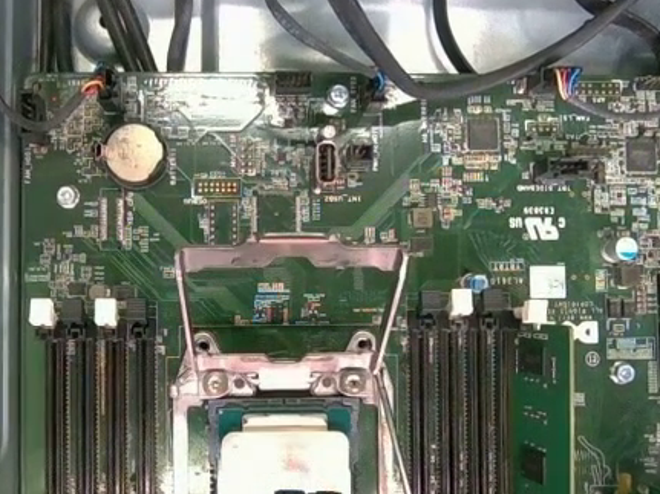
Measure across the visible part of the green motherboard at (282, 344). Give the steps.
Real span ~ 22.3 cm
Opposite edges: (23, 346), (658, 343)
Span in pixels = sqrt((658 - 23)**2 + (346 - 343)**2) = 635 px
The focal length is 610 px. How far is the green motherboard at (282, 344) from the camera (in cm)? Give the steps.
Depth = focal length * real span / span in pixels = 610 * 22.3 / 635 = 21.4 cm
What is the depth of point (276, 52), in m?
0.23
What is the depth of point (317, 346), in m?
0.21
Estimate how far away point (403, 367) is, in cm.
21.1
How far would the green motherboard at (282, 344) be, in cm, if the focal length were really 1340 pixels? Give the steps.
Depth = focal length * real span / span in pixels = 1340 * 22.3 / 635 = 47.1 cm
